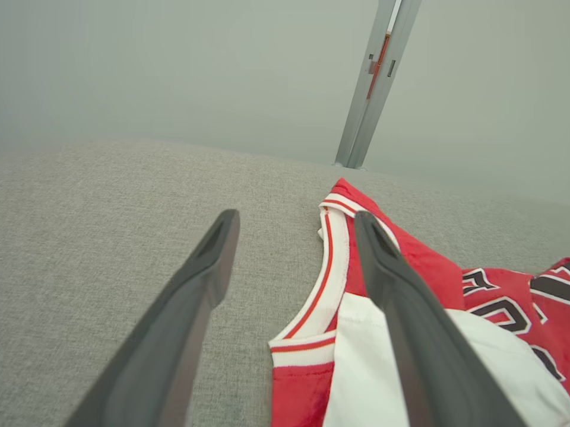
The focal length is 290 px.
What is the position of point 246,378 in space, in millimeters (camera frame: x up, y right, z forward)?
(-97, -23, 173)

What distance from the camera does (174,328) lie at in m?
0.07

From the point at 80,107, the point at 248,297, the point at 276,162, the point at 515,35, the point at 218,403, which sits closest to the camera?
the point at 218,403

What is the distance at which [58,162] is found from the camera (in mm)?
325

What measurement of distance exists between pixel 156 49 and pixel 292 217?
542mm

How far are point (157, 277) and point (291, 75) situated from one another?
55.2 centimetres

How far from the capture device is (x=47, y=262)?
21.1 cm

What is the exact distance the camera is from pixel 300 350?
0.18 m

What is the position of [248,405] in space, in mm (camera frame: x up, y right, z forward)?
(-107, -20, 162)

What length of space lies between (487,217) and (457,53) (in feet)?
1.39

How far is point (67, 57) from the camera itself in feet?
1.99

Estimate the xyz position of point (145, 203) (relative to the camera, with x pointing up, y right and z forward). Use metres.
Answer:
(0.010, -0.135, 0.280)

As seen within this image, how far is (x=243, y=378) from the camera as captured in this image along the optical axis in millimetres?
172

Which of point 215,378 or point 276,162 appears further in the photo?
point 276,162

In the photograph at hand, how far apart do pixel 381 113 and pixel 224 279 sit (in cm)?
68.5

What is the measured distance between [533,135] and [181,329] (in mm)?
927

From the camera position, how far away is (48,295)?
192 mm

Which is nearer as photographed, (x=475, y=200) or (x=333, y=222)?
(x=333, y=222)

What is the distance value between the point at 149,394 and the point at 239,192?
0.27m

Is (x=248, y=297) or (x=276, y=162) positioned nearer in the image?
(x=248, y=297)

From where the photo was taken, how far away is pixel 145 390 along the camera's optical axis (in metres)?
0.06

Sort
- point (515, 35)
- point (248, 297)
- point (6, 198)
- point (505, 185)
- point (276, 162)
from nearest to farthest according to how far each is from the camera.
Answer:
point (248, 297) → point (6, 198) → point (276, 162) → point (515, 35) → point (505, 185)

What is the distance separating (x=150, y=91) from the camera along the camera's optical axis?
649 millimetres
